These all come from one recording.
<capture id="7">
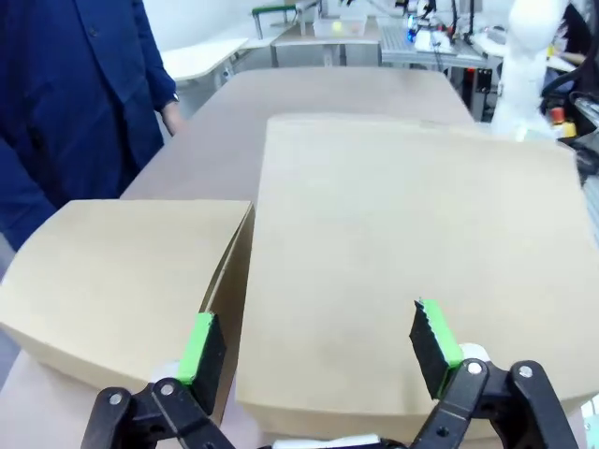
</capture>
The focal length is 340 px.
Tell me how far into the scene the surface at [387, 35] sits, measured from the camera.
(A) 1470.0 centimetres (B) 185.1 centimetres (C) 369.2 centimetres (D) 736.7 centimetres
B
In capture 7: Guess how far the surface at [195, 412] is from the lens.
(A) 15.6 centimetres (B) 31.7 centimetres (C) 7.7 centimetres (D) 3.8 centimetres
C
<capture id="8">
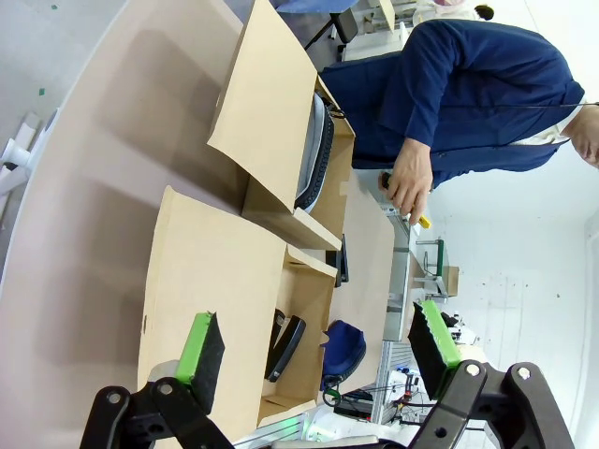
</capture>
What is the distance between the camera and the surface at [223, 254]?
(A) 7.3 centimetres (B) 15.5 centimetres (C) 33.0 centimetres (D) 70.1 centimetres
C
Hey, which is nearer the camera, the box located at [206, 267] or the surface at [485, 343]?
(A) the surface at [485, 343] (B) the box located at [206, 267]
B
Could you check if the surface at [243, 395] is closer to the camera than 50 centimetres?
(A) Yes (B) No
A
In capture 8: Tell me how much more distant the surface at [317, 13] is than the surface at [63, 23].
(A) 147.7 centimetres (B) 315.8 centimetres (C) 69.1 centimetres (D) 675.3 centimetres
A
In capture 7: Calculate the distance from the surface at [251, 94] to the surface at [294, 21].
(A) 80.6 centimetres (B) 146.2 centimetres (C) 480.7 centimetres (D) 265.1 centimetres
B
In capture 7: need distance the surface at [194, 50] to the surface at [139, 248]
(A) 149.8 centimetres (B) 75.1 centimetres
A
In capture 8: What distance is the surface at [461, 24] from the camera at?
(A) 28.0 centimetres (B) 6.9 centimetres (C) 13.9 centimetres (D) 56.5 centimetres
D
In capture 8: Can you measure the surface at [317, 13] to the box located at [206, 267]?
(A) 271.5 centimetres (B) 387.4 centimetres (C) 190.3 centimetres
A
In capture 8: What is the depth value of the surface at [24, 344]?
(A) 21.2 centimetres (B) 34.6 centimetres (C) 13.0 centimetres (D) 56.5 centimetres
A
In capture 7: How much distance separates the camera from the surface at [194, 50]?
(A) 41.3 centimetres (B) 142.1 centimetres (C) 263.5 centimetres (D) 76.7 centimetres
B
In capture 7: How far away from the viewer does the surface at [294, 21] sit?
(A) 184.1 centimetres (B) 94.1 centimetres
A
